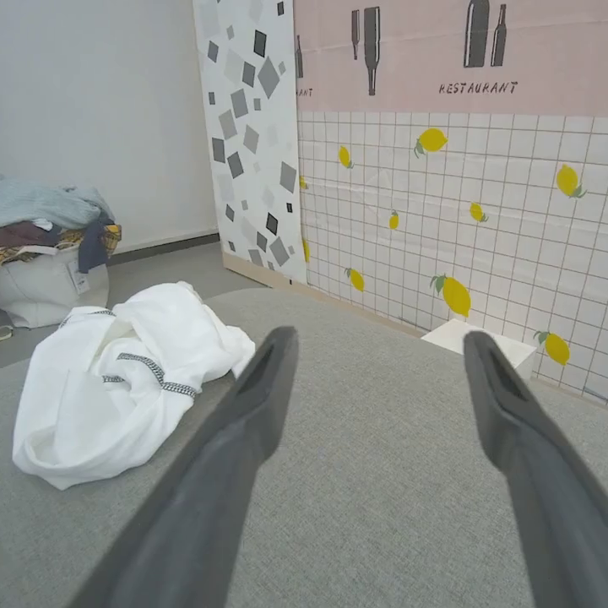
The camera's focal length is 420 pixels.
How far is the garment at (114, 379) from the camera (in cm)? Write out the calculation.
Real span ≈ 21.3 cm
Opposite edges: (21, 469), (200, 299)
Span in the image = sqrt((200 - 21)^2 + (469 - 299)^2) = 247 px
Distance = focal length * real span / span in the image = 420 * 21.3 / 247 = 36.2 cm
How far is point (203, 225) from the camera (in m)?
2.052
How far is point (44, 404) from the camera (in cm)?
32.7
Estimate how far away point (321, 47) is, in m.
1.087
